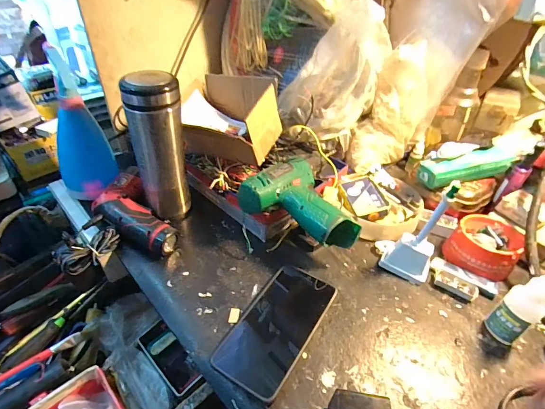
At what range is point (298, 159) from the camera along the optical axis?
0.50 meters

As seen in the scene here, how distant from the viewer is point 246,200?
43.7 centimetres

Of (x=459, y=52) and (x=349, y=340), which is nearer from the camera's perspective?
(x=349, y=340)

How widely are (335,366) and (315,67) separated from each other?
1.506 ft

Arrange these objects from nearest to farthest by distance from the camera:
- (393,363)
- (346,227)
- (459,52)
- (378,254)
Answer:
(393,363) < (346,227) < (378,254) < (459,52)

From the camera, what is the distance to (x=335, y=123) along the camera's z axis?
56.9 centimetres

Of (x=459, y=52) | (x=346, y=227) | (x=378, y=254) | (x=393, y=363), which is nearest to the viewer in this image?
(x=393, y=363)

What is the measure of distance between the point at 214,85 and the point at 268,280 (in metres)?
0.33

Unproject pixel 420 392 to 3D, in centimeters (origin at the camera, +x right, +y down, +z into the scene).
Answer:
(14.7, 18.9, 33.0)

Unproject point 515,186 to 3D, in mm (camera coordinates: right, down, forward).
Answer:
(354, -23, 518)

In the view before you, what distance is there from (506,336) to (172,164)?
0.45m

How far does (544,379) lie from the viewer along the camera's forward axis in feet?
0.69

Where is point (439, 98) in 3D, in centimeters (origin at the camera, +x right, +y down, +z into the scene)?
(27.5, -17.3, 59.3)

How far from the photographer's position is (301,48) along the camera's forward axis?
629 mm

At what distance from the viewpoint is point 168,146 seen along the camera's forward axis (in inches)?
17.53

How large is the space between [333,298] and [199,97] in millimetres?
373

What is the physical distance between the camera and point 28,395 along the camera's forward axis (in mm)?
388

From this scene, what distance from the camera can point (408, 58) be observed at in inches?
20.76

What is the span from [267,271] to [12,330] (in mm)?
406

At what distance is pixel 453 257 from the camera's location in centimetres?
48.2

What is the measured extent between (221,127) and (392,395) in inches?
17.36

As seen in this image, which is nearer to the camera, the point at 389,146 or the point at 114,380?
the point at 114,380
